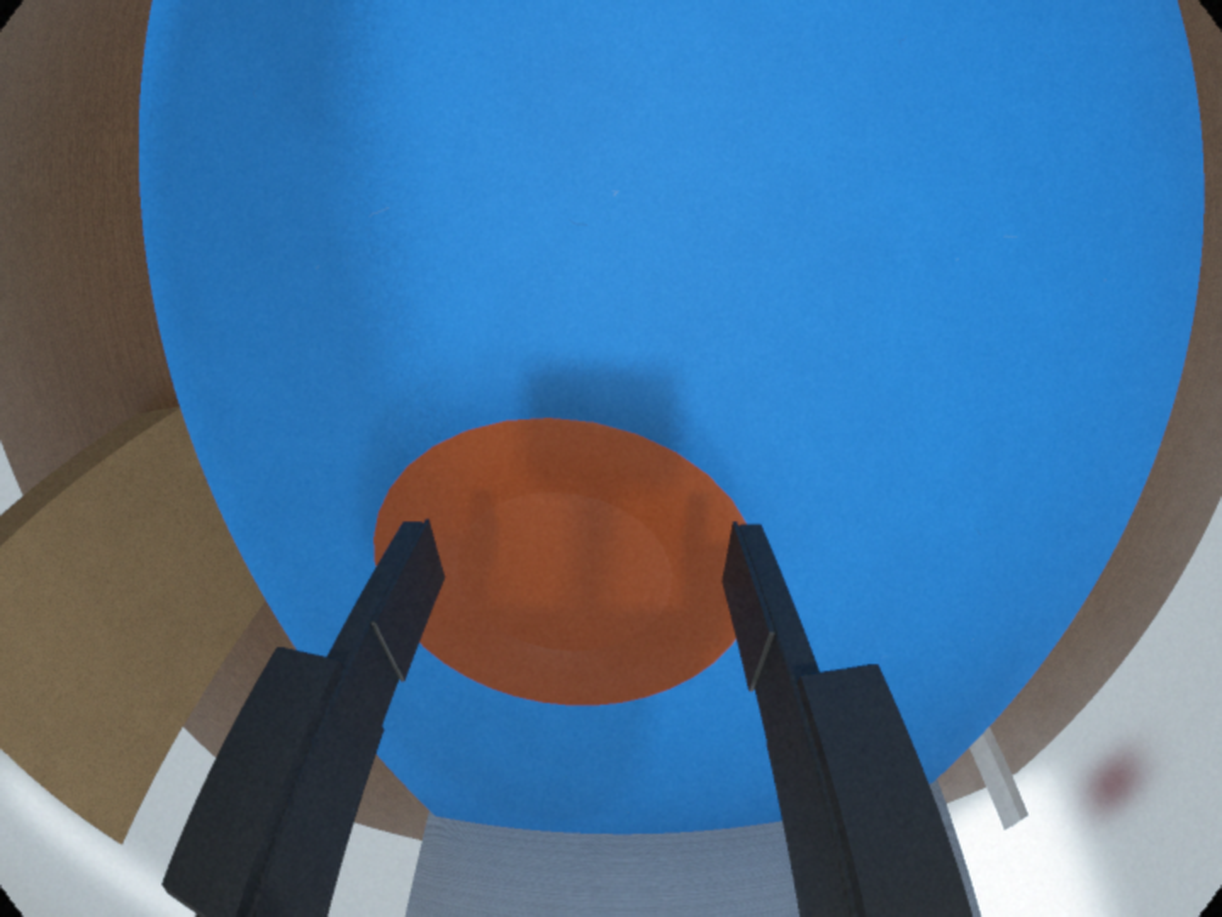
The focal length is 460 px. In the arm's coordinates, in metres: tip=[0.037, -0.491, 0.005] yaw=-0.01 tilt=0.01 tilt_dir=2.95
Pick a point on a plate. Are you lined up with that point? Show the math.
Plate: at (569, 559)
Where the gripper would land: (594, 430)
Error right in the image ≈ -0.016 m
Error up in the image ≈ -0.084 m
Image right, in the arm's axes = (cos(yaw), sin(yaw)) = (cos(-0.01), sin(-0.01)) = (1.000, -0.010)
Image up, in the arm's axes = (-sin(yaw), cos(yaw)) = (0.010, 1.000)
Move = error right × image right + error up × image up = -0.016 × (1.000, -0.010) + (-0.084) × (0.010, 1.000) = (-0.017, -0.084) m
Goal = tip + move = (0.037, -0.491) + (-0.017, -0.084) = (0.020, -0.575) m
Distance to move = √((-0.017)² + (-0.084)²) = 0.086 m
Lined up (within 0.02 m)? 0.086 ≥ 0.02, so no
